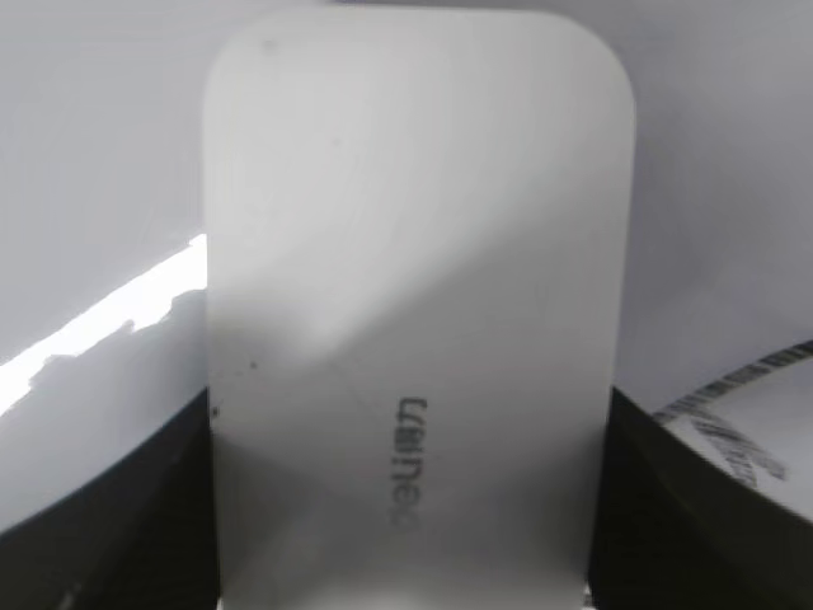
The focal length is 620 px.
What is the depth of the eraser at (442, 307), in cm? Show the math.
True size ≈ 5.8 cm
Edge pixels: (208, 307), (619, 307)
Size in pixels = 619 - 208 = 411 px
Distance = focal length × true size / size in pixels = 620 × 5.8 / 411 = 8.7 cm
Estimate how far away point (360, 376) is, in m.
0.088
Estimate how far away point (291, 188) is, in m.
0.084
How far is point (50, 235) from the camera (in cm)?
12.7
